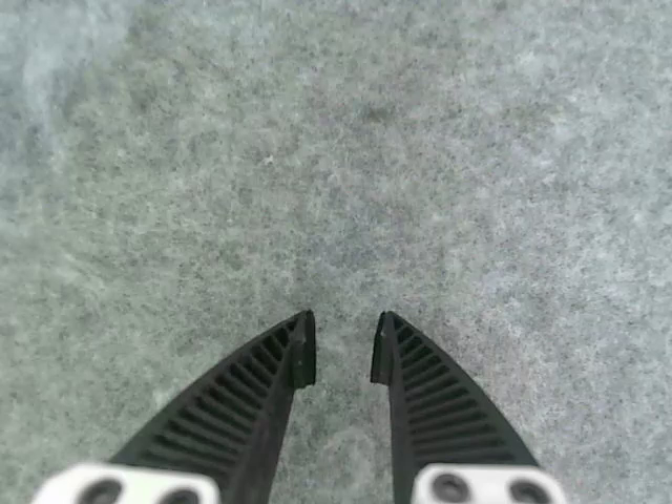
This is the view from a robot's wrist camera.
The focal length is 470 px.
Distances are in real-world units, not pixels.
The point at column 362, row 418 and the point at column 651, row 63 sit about 0.15 metres from each other.
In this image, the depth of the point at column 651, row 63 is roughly 0.16 metres.
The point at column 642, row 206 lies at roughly 0.16 metres from the camera.
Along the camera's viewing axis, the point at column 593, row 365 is 0.15 metres out.
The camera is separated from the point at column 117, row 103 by 0.13 metres.
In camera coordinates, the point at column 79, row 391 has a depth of 0.12 metres.
